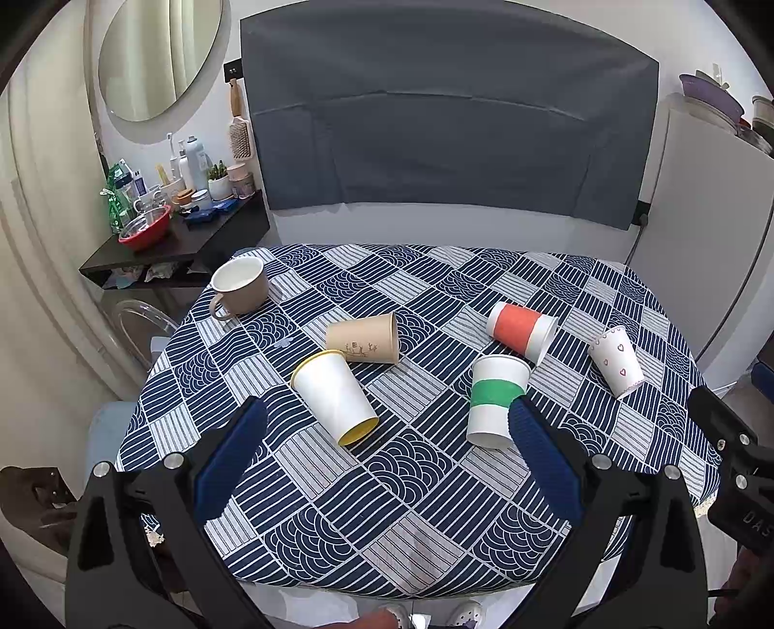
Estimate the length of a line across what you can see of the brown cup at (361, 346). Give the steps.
Physical size ≈ 5.4 cm
Opposite edges: (359, 319), (363, 362)
Apparent size = √((363 − 359)² + (362 − 319)²) = 43 px
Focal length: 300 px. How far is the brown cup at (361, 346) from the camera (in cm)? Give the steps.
Depth = focal length × physical size / apparent size = 300 × 5.4 / 43 = 37.7 cm
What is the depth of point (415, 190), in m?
0.752
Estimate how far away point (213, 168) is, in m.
0.691
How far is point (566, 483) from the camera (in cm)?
6.3
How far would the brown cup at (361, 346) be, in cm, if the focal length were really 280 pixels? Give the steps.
Depth = focal length × physical size / apparent size = 280 × 5.4 / 43 = 35.2 cm
